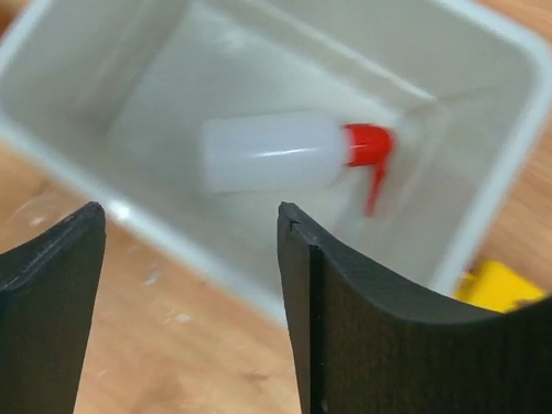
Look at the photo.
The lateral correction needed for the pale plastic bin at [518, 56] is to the right.
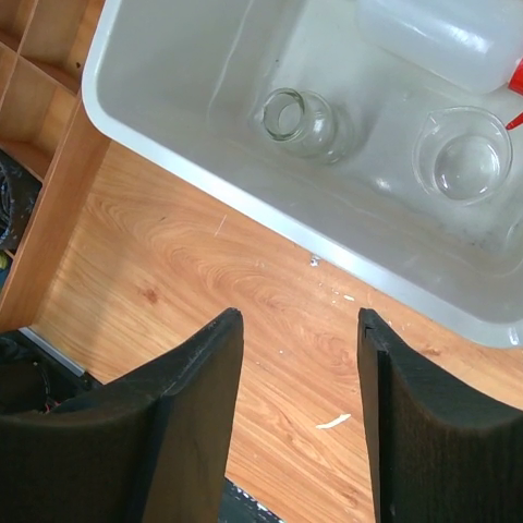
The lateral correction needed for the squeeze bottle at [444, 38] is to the right.
